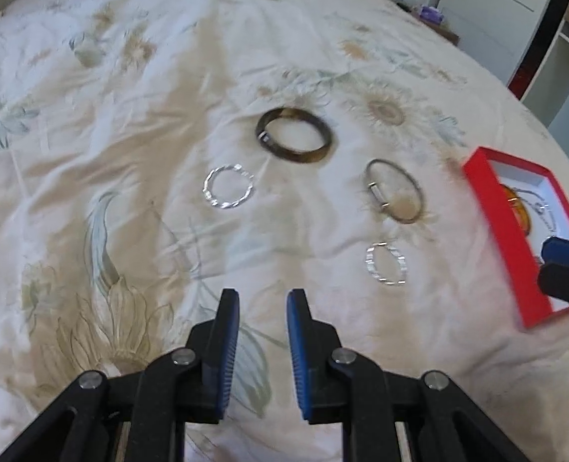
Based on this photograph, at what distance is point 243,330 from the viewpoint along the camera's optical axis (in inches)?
7.24

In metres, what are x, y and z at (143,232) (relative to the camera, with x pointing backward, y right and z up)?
(-0.202, -0.100, -0.002)

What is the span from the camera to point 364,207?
0.260m

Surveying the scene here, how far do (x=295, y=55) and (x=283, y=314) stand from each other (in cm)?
37.4

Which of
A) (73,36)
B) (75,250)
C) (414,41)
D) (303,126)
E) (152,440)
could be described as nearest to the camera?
(152,440)

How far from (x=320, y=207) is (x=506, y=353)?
214 millimetres

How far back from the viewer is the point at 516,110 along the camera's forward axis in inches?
19.68

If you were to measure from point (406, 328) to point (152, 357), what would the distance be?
0.576 ft

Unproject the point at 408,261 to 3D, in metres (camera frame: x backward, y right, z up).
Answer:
(-0.240, 0.103, -0.025)

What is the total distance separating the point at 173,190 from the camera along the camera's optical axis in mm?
232

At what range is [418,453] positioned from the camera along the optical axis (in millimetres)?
50

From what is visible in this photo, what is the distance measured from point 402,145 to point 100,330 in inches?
13.23

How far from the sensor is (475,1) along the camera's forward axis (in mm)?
1154

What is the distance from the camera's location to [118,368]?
15.2cm

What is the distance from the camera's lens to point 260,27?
0.449 metres

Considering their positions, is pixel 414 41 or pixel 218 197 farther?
pixel 414 41

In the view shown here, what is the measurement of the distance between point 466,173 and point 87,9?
793 millimetres

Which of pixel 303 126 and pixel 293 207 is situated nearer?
pixel 293 207

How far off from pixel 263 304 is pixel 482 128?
43.6 centimetres

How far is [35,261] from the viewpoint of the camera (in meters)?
0.151

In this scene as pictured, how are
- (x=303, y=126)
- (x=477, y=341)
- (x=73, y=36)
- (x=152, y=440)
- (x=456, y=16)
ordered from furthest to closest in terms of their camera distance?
(x=456, y=16)
(x=73, y=36)
(x=303, y=126)
(x=477, y=341)
(x=152, y=440)

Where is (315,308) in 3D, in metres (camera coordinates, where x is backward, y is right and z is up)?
(-0.203, 0.021, -0.053)

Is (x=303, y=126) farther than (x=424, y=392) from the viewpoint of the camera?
Yes
